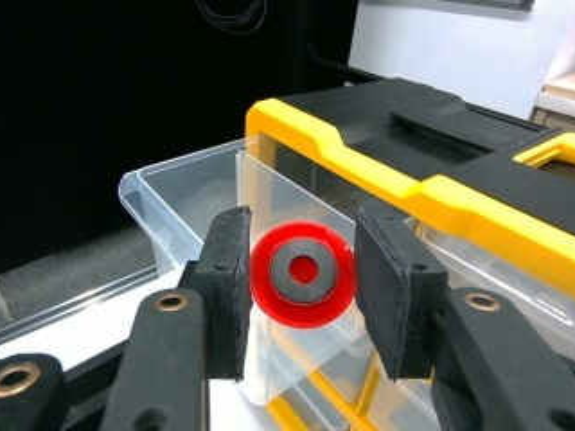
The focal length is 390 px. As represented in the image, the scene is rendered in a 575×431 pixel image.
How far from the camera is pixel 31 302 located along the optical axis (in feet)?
4.320

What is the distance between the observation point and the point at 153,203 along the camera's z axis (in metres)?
0.190

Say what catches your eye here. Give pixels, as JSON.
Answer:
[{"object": "small red wheel", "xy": [302, 273]}]

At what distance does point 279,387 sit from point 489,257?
114 mm

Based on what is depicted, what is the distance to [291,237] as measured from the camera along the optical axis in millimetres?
105

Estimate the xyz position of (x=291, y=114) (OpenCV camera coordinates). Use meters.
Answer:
(0.003, -0.062, 0.239)

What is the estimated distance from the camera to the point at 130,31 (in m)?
1.210

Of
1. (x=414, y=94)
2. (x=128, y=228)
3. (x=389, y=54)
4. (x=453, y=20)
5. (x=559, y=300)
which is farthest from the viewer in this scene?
(x=128, y=228)

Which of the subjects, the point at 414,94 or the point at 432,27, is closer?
the point at 414,94

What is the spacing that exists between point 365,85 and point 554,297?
209mm

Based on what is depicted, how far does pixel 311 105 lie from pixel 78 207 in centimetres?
139.7

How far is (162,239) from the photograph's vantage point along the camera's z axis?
0.174 meters

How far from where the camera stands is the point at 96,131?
1.305m

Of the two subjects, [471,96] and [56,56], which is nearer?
[56,56]

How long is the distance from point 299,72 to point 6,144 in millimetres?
968

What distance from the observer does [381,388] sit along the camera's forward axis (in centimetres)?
26.2

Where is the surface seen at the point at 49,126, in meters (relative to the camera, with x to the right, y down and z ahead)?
(-0.756, -0.283, 1.202)

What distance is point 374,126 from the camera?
0.242 meters
